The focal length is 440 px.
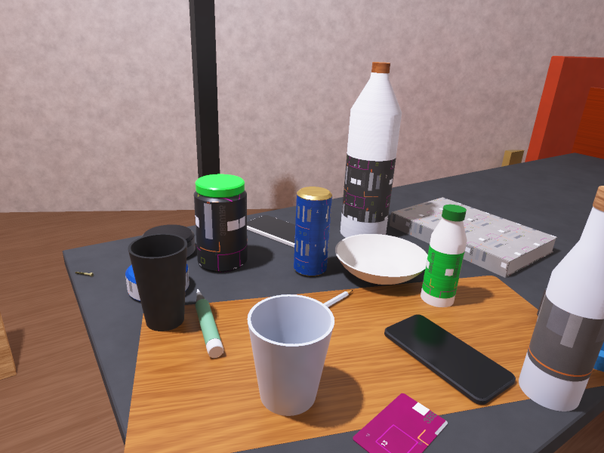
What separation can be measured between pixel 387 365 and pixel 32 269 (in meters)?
2.415

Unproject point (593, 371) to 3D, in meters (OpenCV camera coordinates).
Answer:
(0.342, 0.170, 0.513)

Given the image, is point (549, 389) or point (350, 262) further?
point (350, 262)

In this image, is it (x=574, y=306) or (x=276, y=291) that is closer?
(x=574, y=306)

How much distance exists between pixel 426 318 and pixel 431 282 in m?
0.057

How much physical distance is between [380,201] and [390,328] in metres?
0.285

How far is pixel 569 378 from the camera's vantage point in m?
0.437

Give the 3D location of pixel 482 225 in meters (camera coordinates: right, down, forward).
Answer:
(0.344, -0.002, 0.834)

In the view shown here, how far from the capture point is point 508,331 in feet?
1.889

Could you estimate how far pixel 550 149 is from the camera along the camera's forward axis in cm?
207.6

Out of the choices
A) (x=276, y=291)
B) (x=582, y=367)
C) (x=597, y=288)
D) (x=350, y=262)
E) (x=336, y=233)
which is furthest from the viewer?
(x=336, y=233)

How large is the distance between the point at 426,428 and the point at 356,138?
475 mm

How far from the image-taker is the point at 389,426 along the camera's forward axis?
42.5 centimetres

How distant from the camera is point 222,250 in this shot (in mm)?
664

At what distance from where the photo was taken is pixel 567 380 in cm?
43.8

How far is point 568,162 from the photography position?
1.451 m

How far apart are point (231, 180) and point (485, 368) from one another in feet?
1.403

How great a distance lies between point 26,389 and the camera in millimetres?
1580

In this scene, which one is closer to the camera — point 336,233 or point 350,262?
point 350,262

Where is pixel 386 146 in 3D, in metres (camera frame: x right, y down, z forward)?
(0.144, -0.135, 0.743)

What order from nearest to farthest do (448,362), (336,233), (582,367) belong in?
(582,367) < (448,362) < (336,233)

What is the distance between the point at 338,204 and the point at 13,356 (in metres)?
1.538

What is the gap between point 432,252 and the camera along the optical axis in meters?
0.603
